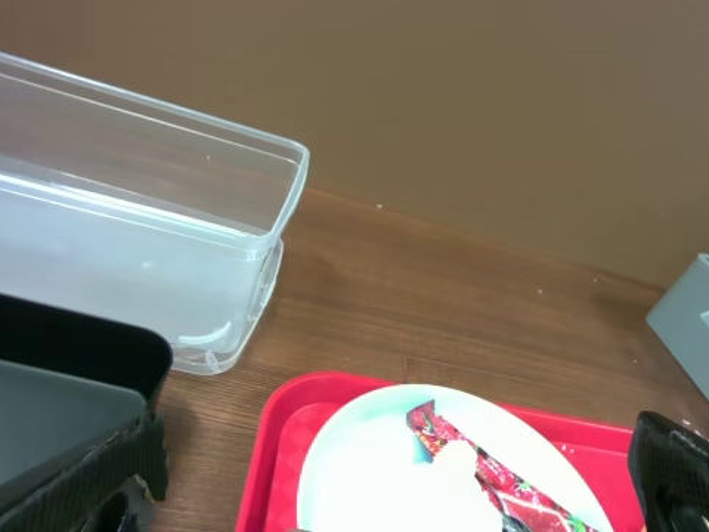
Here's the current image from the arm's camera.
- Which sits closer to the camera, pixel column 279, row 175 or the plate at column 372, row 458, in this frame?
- I'd say the plate at column 372, row 458.
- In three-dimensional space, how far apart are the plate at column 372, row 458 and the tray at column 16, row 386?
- I'd say 19.7 centimetres.
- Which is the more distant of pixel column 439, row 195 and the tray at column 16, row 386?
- My answer is pixel column 439, row 195.
